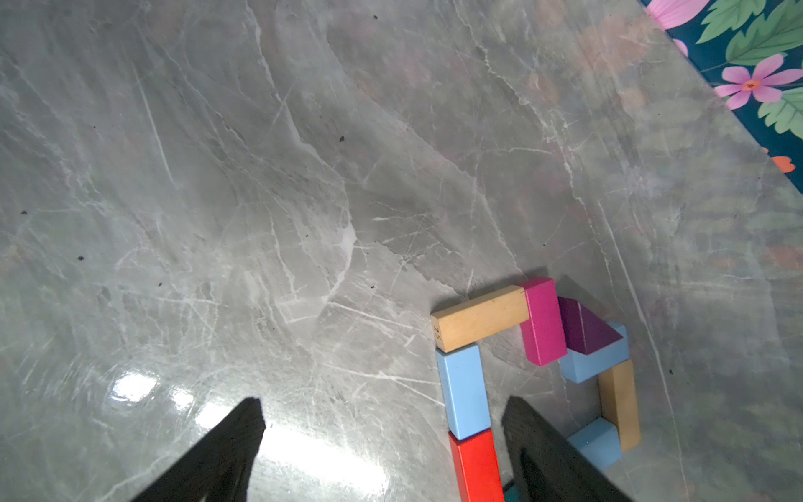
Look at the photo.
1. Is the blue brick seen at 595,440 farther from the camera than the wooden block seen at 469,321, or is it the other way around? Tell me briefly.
The blue brick is the farther one.
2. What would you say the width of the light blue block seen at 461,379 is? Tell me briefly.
It's about 3.2 cm across.
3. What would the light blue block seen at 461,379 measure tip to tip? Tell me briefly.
Probably 6.1 cm.
